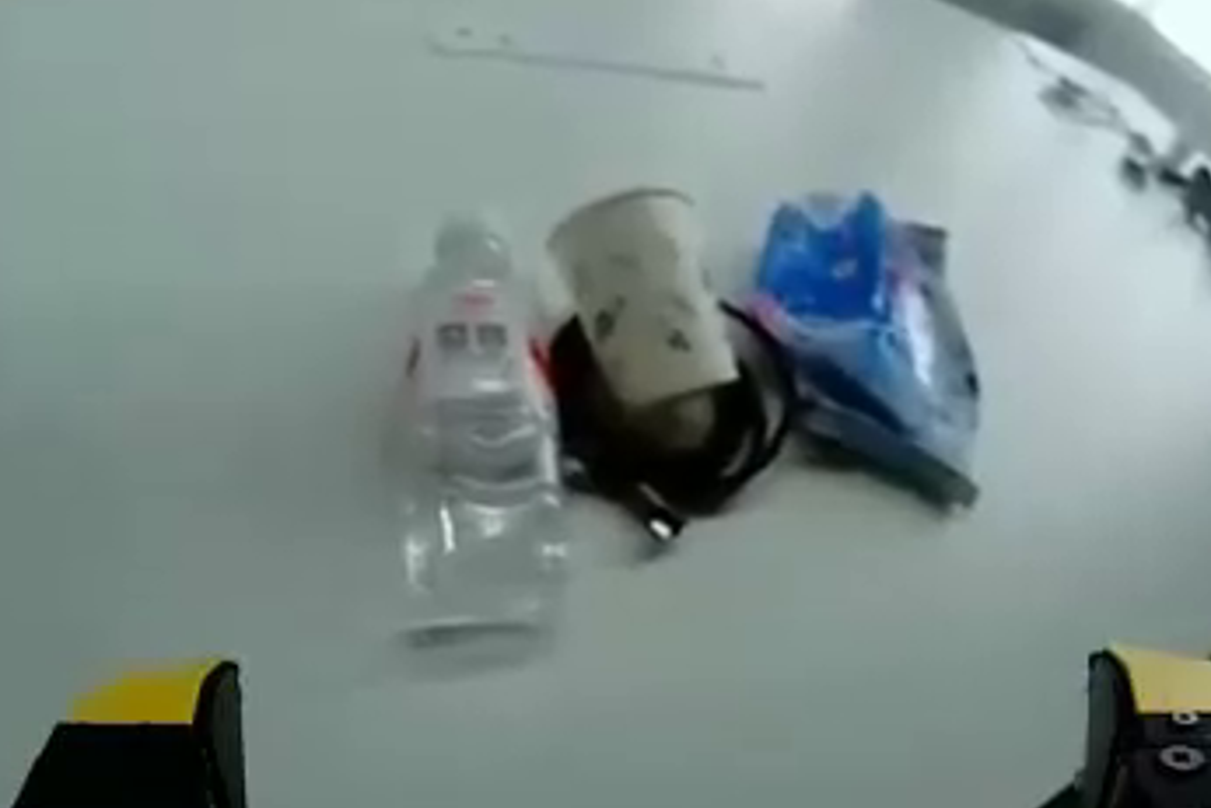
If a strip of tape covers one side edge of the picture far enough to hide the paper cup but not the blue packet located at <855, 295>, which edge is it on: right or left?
Left.
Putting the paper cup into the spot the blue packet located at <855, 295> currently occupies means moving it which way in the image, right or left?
Right.
